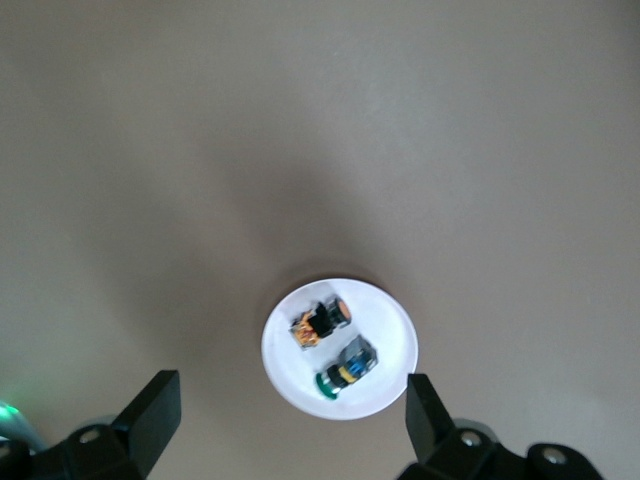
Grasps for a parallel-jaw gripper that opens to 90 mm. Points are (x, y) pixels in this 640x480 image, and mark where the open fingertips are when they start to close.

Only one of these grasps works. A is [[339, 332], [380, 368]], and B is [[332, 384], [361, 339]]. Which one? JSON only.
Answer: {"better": "A", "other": "too_narrow"}

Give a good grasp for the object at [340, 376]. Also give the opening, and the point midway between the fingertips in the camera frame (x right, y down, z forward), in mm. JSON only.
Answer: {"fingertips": [[325, 343], [367, 381]], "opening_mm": 72, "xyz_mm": [30, 148, 474]}

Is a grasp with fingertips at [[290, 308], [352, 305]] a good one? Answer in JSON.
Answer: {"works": false, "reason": "slips"}

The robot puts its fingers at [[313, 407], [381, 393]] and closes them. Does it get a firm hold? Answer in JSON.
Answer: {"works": false, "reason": "too_narrow"}

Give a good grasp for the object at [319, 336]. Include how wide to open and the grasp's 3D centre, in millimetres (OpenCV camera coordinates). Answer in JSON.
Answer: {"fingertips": [[287, 329], [358, 313]], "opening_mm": 89, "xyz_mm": [0, 96, 466]}

